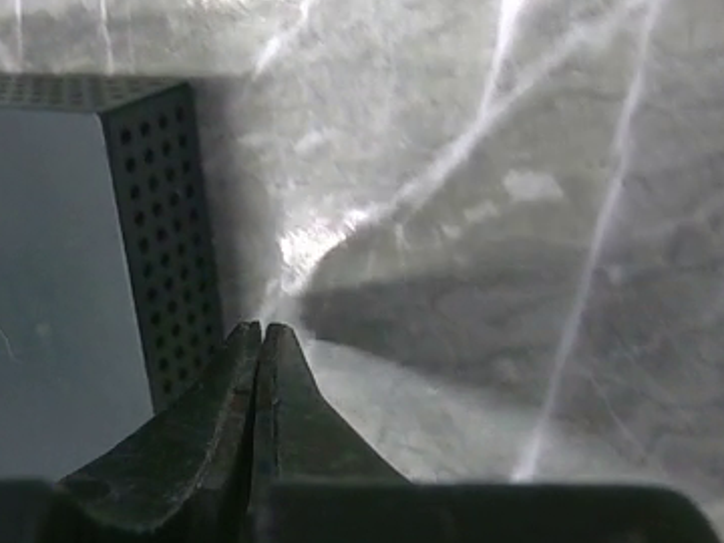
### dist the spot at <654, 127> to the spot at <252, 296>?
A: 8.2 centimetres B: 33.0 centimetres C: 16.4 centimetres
A

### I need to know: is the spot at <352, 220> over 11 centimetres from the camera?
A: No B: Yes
B

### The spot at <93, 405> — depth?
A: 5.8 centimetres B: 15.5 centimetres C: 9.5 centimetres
B

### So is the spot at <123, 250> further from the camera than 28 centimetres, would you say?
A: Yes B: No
B

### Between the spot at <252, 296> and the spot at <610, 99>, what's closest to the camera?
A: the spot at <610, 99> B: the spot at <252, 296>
A

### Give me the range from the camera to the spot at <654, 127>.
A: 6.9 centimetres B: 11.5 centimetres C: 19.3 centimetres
B

